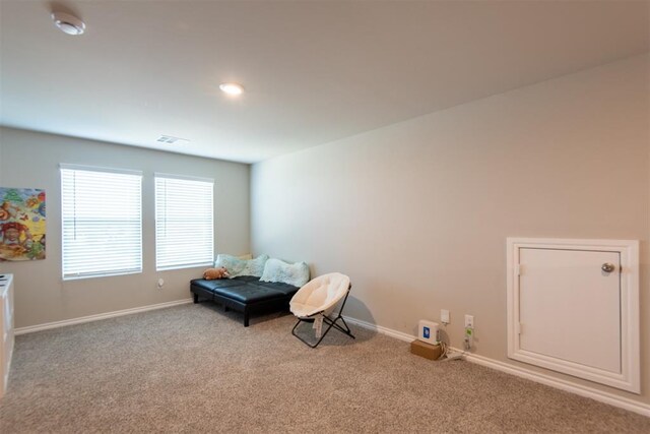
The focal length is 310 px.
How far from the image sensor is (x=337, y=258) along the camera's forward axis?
13.9 ft

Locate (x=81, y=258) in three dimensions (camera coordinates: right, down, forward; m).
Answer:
(-3.19, 0.55, 4.09)

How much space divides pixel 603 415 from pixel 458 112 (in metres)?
2.58

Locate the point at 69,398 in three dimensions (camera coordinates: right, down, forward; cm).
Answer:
(-189, 135, 231)

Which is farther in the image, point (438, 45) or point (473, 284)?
point (473, 284)

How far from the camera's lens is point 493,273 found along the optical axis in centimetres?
278

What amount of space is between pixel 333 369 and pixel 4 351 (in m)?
2.62

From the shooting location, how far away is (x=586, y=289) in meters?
2.31

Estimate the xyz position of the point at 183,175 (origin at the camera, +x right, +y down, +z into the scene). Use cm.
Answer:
(-227, -67, 500)

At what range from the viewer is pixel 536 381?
251cm

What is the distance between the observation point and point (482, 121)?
112 inches

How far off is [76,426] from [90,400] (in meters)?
0.31

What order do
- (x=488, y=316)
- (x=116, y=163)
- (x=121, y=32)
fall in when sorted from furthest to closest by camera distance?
1. (x=116, y=163)
2. (x=488, y=316)
3. (x=121, y=32)

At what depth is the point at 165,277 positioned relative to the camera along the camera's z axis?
4.78m

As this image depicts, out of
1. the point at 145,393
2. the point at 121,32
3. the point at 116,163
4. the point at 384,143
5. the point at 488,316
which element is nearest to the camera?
the point at 121,32

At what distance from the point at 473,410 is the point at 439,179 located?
2.00 m

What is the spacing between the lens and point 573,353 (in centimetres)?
237

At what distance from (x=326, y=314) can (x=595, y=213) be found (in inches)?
110

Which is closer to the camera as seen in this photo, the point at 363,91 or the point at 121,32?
the point at 121,32

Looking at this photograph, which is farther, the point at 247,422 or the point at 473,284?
the point at 473,284

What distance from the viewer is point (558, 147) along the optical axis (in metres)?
2.44

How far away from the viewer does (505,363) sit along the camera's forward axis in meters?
2.70

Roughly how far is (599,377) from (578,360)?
0.48ft
